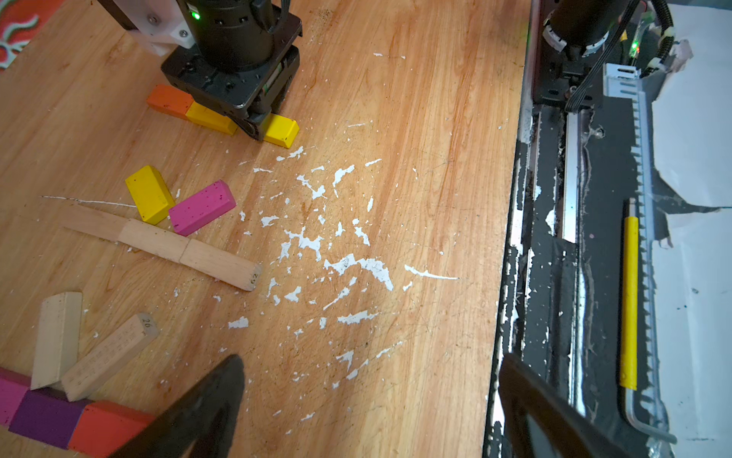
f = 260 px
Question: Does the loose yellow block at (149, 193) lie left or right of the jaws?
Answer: left

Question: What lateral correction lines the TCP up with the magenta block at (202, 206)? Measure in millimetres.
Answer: left: 175 mm

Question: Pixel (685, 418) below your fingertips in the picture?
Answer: yes

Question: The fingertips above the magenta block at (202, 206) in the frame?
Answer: no

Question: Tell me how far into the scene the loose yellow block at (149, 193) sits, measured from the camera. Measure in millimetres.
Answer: approximately 276 mm

